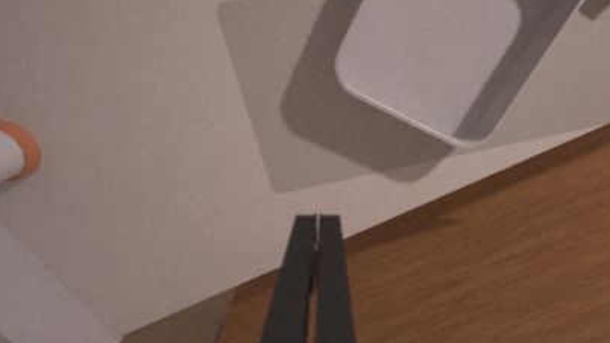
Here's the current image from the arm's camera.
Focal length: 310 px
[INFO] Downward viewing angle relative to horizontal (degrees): 67 deg
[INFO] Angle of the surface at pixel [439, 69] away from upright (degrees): 90 deg
